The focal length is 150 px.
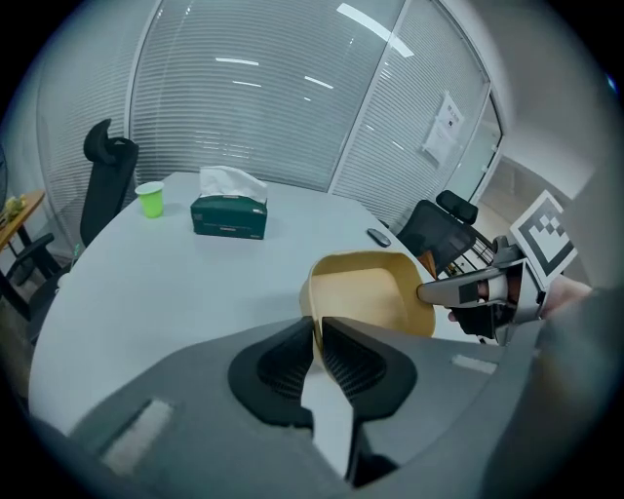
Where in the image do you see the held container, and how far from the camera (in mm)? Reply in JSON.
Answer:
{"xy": [366, 293], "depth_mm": 168}

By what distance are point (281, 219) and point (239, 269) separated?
8.43 inches

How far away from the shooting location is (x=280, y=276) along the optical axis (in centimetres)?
27.0

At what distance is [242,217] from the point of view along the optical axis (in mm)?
278

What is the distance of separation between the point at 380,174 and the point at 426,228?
1.749 ft

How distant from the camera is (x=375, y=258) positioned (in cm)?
17.7

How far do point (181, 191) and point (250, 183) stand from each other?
34.3 centimetres

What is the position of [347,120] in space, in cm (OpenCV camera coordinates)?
(16.2, -60.4, 56.8)

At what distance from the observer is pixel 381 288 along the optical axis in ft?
0.59

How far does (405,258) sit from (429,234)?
3.360ft

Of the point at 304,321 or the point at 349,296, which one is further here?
the point at 349,296

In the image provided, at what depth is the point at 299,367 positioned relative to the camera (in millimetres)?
85

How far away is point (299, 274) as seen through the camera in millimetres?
289

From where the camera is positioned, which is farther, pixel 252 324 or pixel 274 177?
pixel 274 177

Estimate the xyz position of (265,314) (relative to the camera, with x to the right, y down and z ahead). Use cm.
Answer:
(-7.2, 10.2, 20.5)

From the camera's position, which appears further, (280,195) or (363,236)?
(280,195)

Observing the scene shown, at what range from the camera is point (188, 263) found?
0.22 m

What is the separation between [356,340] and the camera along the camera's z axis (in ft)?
0.24
